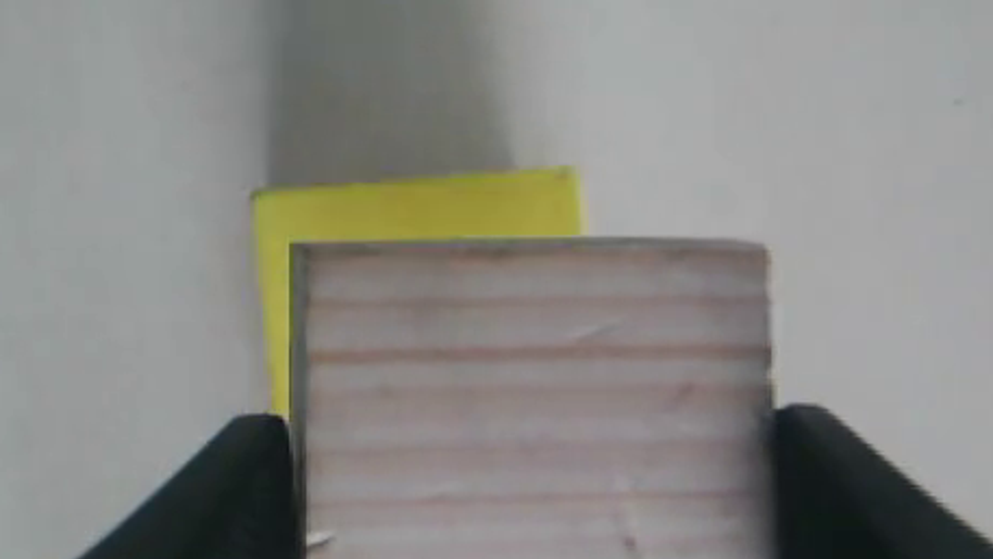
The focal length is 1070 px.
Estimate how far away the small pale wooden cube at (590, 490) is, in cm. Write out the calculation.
Actual size ≈ 4.7 cm
Opposite edges: (305, 499), (768, 486)
Apparent size = √((768 - 305)² + (499 - 486)²) = 463 px
Depth = focal length · actual size / apparent size = 1070 · 4.7 / 463 = 10.9 cm
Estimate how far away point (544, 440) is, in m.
0.108
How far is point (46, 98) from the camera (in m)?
0.323
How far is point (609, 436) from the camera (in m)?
0.110
